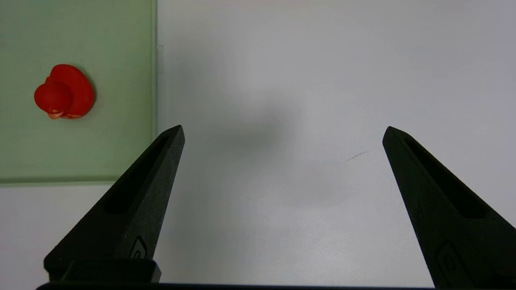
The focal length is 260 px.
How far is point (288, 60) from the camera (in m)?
0.27
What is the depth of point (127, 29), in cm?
26.8
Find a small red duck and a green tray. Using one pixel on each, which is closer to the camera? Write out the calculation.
Small red duck: at (65, 95), depth ≈ 23.4 cm
Green tray: at (92, 34), depth ≈ 26.8 cm
Comparison: 23.4 < 26.8
Closer: small red duck
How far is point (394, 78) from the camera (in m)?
0.27
